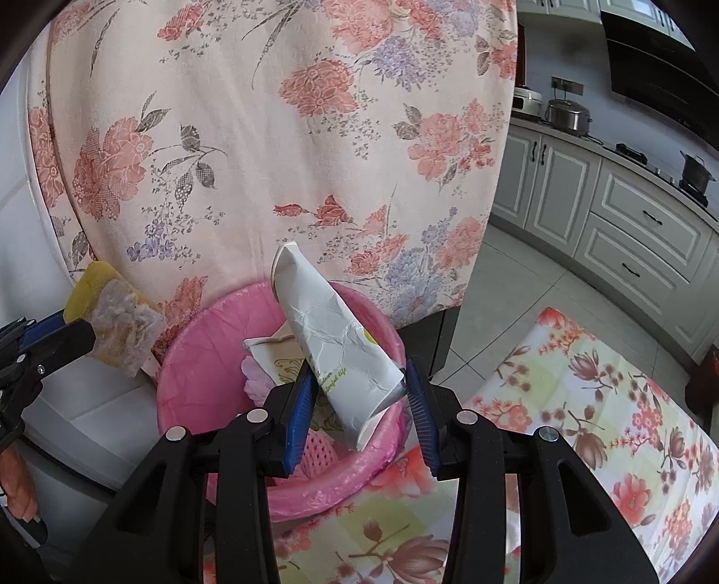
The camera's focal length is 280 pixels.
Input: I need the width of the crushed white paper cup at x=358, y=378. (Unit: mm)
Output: The breadth of the crushed white paper cup at x=358, y=378 is about 26 mm.
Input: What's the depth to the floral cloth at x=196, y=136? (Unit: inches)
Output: Seen from the camera, the floral cloth at x=196, y=136 lies at a depth of 8.1 in.
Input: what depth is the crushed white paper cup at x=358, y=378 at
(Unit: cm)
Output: The depth of the crushed white paper cup at x=358, y=378 is 9.7 cm.
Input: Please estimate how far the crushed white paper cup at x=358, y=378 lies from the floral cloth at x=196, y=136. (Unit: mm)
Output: Between the crushed white paper cup at x=358, y=378 and the floral cloth at x=196, y=136, the distance is 274 mm.
